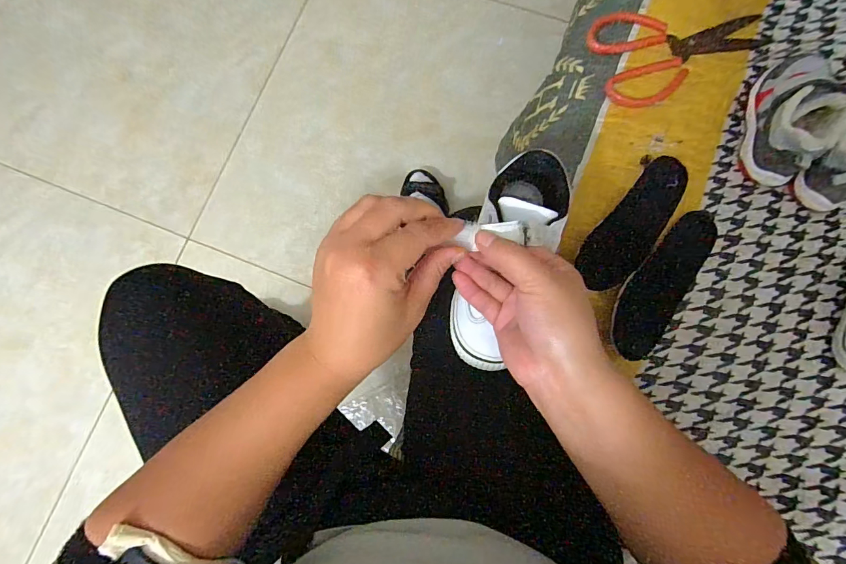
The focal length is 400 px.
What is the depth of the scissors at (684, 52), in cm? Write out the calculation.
Edge pixels: (585, 38), (766, 41)
Actual size parallel to the image plane ≈ 22.3 cm
Size in the image = √((766 - 585)² + (41 - 38)²) = 181 px
Depth = focal length · actual size / size in the image = 400 · 22.3 / 181 = 49.3 cm
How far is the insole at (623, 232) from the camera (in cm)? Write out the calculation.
Edge pixels: (684, 166), (585, 285)
Actual size parallel to the image plane ≈ 17.1 cm
Size in the image = √((684 - 585)² + (285 - 166)²) = 155 px
Depth = focal length · actual size / size in the image = 400 · 17.1 / 155 = 44.1 cm
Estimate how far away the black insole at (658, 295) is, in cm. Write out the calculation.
Edge pixels: (704, 210), (618, 352)
Actual size parallel to the image plane ≈ 18.1 cm
Size in the image = √((704 - 618)² + (352 - 210)²) = 166 px
Depth = focal length · actual size / size in the image = 400 · 18.1 / 166 = 43.6 cm
